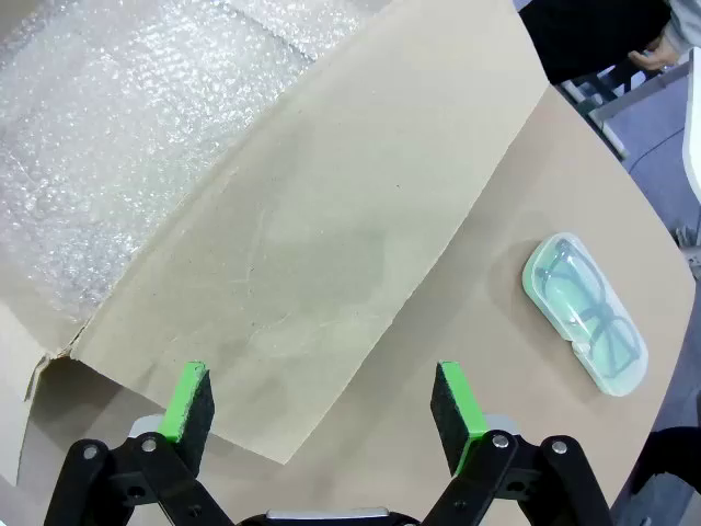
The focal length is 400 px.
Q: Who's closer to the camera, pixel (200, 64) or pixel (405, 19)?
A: pixel (405, 19)
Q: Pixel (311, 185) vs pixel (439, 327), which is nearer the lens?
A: pixel (311, 185)
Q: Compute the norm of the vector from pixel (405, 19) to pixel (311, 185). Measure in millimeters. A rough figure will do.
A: 106 mm
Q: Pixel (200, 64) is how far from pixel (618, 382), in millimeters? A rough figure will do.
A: 415 mm
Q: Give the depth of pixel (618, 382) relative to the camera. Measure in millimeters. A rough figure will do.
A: 279 mm
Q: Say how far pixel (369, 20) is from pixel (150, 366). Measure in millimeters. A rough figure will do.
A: 188 mm
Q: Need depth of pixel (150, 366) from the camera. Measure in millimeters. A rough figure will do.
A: 142 mm
